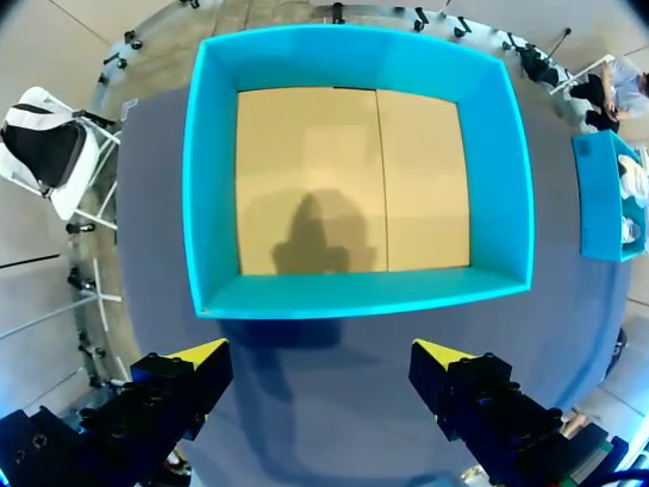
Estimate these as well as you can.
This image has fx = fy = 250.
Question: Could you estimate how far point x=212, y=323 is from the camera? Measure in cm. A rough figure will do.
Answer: 35 cm, roughly.

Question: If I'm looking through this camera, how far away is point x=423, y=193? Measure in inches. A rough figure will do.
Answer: That's 14 in.

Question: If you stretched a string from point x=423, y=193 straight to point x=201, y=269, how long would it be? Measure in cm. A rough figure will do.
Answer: Approximately 31 cm.

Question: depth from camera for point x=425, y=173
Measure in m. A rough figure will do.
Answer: 0.34 m, roughly.

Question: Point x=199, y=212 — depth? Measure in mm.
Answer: About 216 mm.

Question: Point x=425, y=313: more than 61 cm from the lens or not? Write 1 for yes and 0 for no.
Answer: 0

